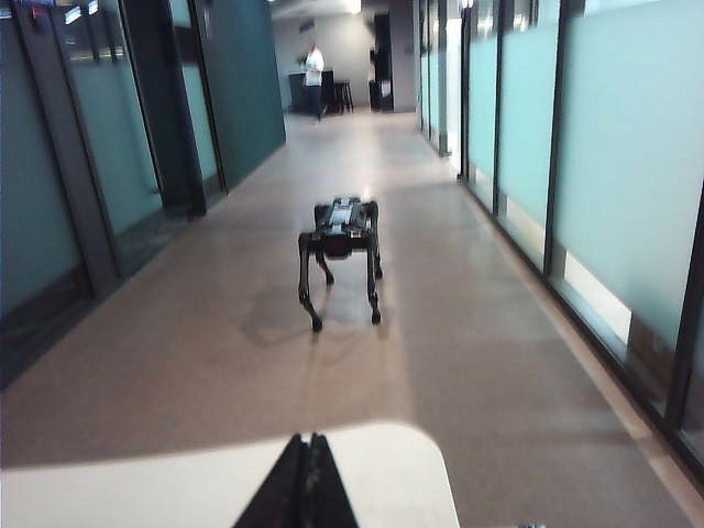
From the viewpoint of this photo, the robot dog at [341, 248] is 2.2 metres away.
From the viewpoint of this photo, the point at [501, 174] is 3.5 metres away.
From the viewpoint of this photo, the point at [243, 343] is 2.3 metres away.
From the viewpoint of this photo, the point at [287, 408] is 1.8 metres away.
